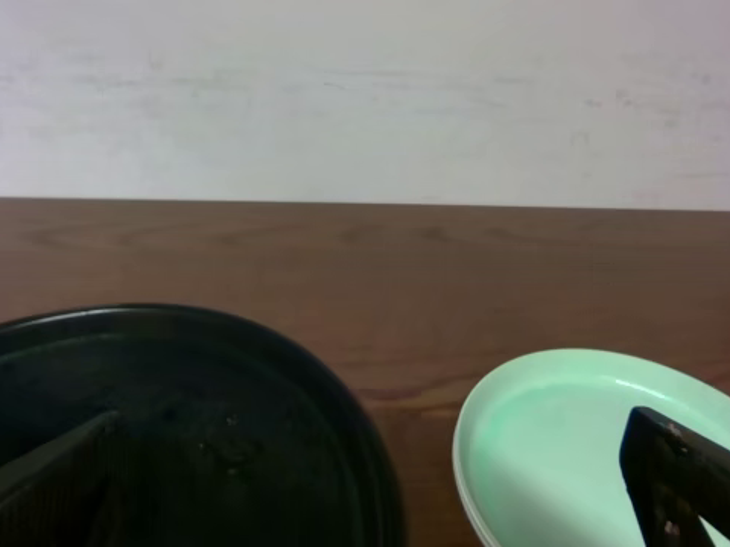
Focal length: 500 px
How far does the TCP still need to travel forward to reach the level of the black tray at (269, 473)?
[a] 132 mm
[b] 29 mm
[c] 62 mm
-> [a]
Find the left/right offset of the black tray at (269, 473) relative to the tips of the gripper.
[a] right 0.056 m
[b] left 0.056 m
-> [b]
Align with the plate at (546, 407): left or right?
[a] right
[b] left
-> [a]
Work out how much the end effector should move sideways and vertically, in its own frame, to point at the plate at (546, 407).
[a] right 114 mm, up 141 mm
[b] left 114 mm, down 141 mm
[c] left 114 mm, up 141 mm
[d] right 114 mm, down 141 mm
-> [d]
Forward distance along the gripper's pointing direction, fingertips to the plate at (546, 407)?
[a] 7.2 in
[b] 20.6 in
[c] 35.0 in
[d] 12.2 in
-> [a]
